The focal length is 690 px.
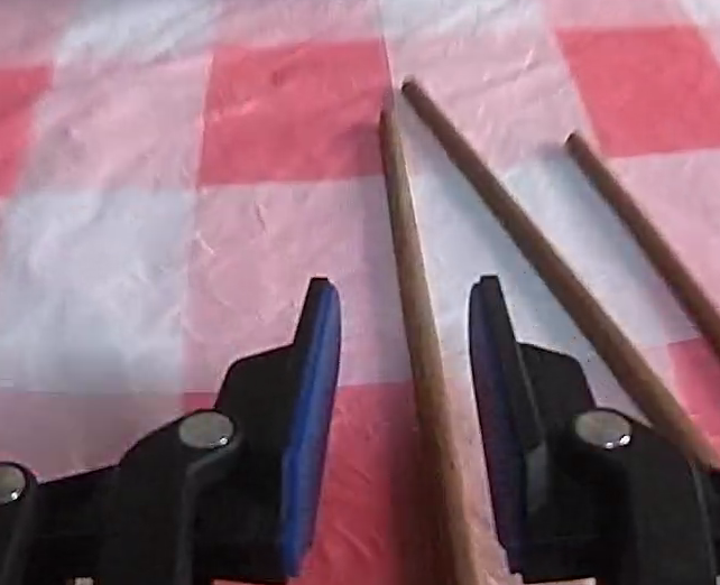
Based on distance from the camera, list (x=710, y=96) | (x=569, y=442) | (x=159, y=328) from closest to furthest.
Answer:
(x=569, y=442), (x=159, y=328), (x=710, y=96)

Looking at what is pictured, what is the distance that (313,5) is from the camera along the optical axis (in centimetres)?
22.0

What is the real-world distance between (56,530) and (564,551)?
6.0 centimetres

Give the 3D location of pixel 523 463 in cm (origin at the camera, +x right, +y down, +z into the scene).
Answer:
(2.0, 2.2, 8.3)

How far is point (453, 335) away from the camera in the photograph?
0.160m

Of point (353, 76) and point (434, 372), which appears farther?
point (353, 76)

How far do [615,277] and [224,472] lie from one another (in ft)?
0.383

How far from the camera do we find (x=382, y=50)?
0.208 metres

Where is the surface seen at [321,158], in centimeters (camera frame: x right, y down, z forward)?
(-1.1, -3.6, 18.6)

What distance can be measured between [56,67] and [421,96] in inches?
4.82

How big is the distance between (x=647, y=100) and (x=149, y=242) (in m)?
0.151

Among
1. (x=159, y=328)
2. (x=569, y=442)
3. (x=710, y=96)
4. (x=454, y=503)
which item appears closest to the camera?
(x=569, y=442)

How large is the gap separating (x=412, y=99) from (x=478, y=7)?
0.053 meters

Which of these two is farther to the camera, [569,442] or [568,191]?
[568,191]

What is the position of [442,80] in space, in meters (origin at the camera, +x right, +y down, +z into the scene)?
(0.025, -0.064, 0.200)

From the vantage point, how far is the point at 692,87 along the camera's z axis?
0.646ft

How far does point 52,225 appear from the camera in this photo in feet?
0.580

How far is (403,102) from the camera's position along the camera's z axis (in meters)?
0.196

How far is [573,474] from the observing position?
3.20 inches

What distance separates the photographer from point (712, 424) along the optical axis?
145 mm

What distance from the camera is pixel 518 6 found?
0.218 m

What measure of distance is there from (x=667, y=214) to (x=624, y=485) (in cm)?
12.0

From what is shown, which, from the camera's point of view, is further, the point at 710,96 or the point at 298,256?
the point at 710,96
